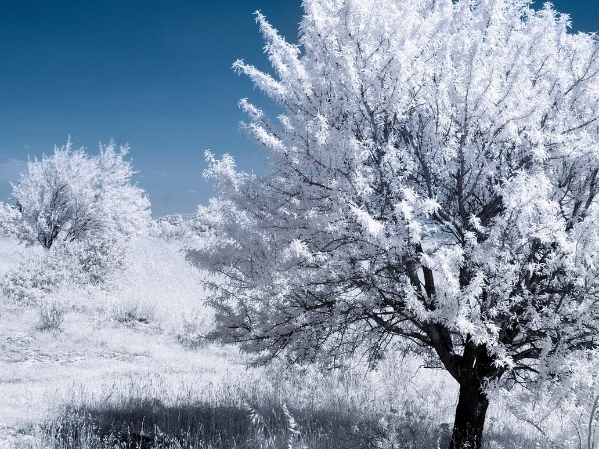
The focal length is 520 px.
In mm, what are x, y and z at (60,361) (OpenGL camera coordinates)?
(-5584, -3188, -12410)

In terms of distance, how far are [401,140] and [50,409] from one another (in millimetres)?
6983

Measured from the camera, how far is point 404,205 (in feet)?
13.8

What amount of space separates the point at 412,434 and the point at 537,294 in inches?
120

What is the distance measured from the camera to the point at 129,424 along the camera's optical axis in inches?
310

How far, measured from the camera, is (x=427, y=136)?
5.06m

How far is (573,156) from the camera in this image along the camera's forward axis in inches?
197

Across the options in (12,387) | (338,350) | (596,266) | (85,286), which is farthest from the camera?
(85,286)

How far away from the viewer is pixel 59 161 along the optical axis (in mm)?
25052

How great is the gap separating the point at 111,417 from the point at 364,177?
227 inches

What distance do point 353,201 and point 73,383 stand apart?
7759mm

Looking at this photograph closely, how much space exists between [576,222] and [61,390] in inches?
359

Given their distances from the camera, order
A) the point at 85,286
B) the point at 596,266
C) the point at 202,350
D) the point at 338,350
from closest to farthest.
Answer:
the point at 596,266 < the point at 338,350 < the point at 202,350 < the point at 85,286

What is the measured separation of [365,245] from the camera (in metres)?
5.07

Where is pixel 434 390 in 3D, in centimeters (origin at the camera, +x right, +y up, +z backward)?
(283, -348, -1090)

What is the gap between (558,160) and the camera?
521 centimetres

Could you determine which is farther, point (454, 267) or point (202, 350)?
point (202, 350)

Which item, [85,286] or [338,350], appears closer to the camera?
[338,350]

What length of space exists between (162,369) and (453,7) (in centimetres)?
1010

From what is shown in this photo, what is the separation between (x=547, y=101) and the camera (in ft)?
15.1

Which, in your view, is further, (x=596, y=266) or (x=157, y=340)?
(x=157, y=340)

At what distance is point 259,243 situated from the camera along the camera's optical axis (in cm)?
551

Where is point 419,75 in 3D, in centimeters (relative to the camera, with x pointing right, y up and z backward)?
(109, 134, -465)
